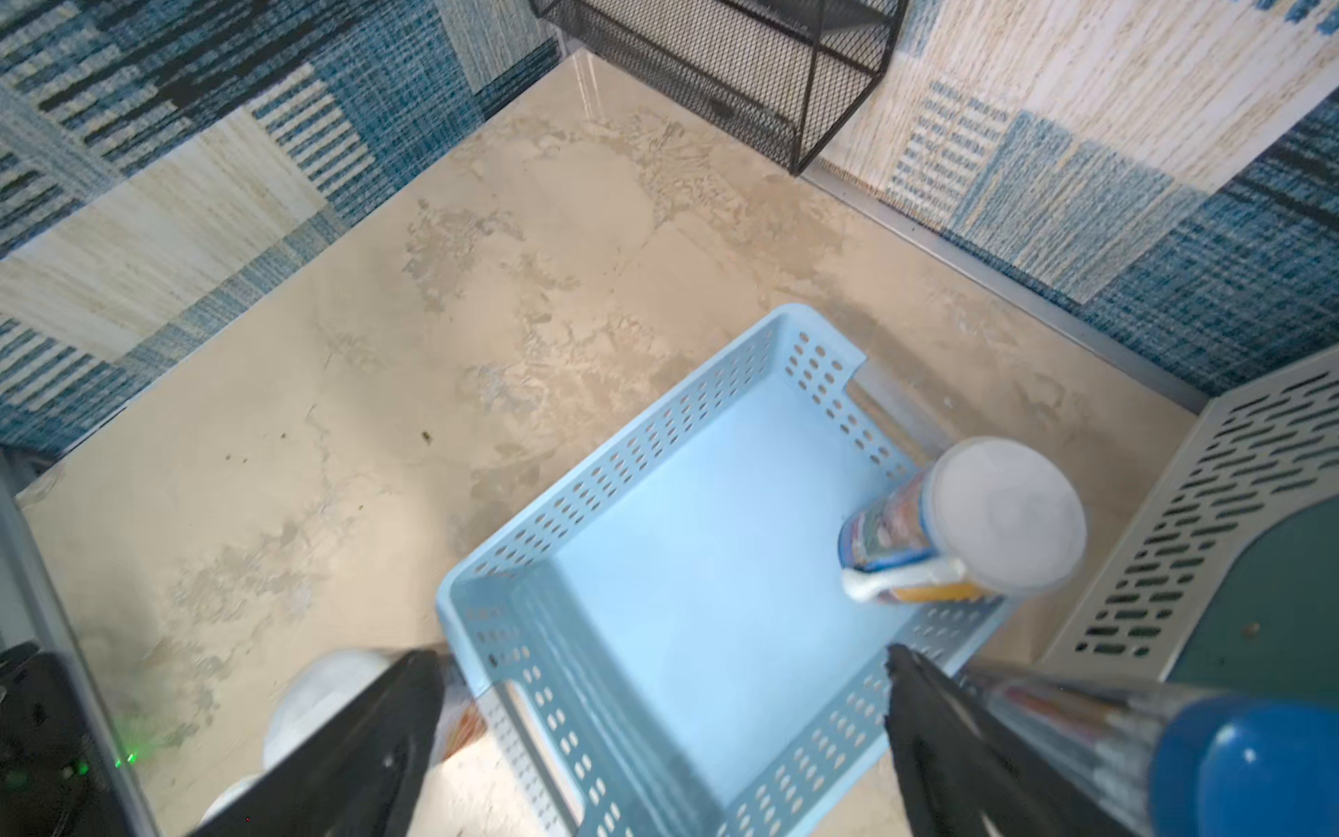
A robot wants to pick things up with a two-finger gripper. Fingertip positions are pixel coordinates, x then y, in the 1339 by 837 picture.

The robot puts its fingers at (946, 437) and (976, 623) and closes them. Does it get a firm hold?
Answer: Yes

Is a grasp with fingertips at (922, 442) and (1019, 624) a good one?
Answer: Yes

